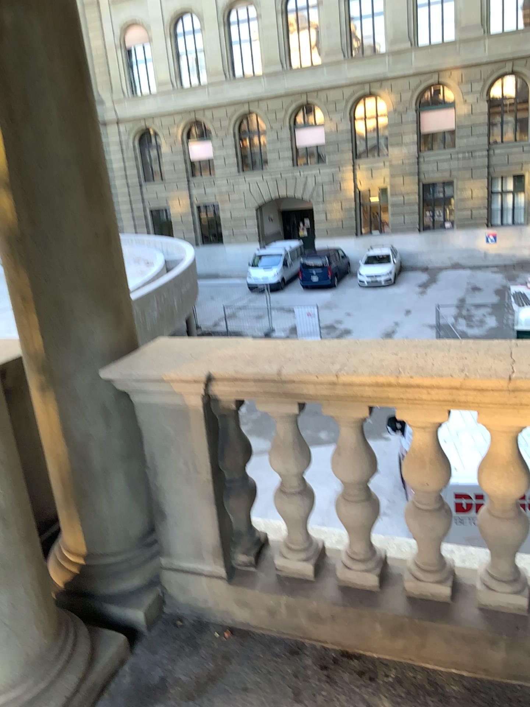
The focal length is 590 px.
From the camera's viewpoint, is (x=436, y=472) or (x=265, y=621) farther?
(x=265, y=621)

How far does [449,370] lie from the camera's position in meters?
1.62

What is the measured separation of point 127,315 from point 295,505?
2.99 feet

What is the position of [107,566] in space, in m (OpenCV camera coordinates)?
(-0.59, 0.84, 2.23)

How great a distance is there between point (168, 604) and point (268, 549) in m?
0.46

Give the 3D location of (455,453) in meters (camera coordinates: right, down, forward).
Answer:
(0.57, 0.32, 1.75)

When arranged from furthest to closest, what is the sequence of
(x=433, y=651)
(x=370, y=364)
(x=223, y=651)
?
(x=223, y=651)
(x=433, y=651)
(x=370, y=364)

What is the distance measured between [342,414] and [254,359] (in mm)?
322

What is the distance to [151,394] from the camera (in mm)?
1956

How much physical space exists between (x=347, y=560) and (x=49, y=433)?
1.18 meters

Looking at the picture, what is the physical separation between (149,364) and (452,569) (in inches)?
47.3

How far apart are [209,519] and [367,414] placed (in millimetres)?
691

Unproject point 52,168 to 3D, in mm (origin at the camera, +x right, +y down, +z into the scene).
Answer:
(-674, -565, 1869)

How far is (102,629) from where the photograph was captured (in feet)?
6.75

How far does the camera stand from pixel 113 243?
6.82 feet

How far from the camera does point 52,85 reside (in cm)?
182

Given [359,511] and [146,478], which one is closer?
[359,511]

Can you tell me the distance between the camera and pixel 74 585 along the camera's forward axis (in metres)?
2.21

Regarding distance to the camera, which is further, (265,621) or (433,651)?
(265,621)

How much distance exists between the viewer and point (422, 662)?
6.17 feet

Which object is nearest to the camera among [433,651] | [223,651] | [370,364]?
[370,364]

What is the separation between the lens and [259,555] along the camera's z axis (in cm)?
215

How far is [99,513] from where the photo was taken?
7.21 feet
